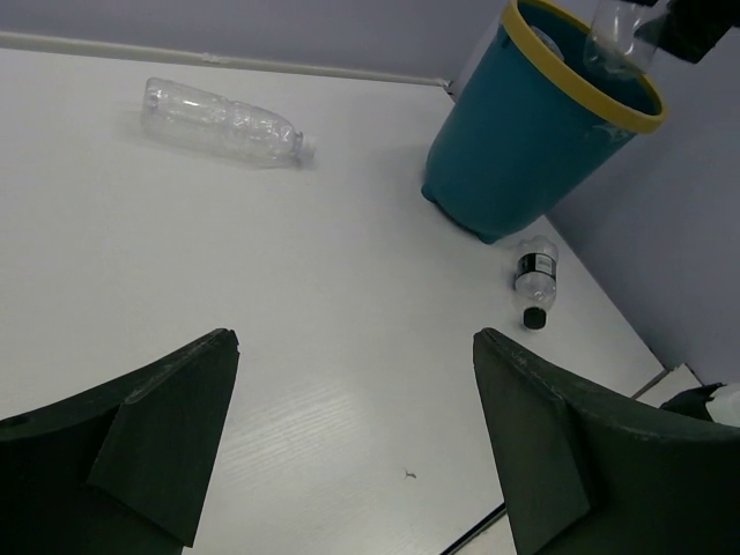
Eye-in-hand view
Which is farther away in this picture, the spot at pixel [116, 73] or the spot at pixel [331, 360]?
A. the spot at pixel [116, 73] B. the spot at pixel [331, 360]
A.
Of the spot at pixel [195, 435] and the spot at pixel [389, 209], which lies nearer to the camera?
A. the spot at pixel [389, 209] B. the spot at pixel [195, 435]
B.
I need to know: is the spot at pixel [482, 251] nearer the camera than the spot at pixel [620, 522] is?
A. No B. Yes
A.
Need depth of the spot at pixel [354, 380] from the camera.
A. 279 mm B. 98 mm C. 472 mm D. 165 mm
C.
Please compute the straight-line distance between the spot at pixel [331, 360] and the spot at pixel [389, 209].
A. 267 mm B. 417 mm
A.
